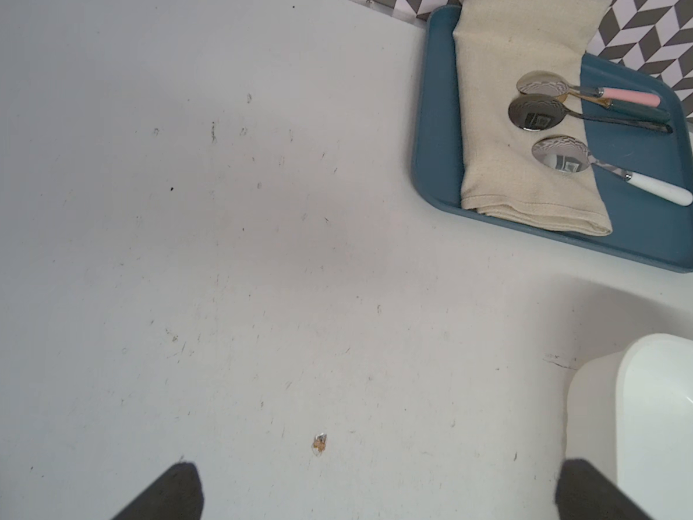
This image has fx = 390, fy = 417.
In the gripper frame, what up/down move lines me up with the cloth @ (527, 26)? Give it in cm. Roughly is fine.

Up: 9 centimeters

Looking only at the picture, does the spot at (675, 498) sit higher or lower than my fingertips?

Lower

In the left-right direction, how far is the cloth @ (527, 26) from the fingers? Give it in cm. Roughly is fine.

Right: 18 centimeters

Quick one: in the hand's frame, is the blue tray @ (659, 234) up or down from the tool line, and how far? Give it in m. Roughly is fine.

Down: 0.09 meters

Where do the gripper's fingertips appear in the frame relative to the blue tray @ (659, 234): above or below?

Below

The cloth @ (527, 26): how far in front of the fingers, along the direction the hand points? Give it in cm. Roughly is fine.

38 centimeters

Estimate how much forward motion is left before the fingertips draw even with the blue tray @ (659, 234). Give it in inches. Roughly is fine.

11 inches

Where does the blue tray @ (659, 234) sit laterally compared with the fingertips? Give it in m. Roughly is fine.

Right: 0.31 meters

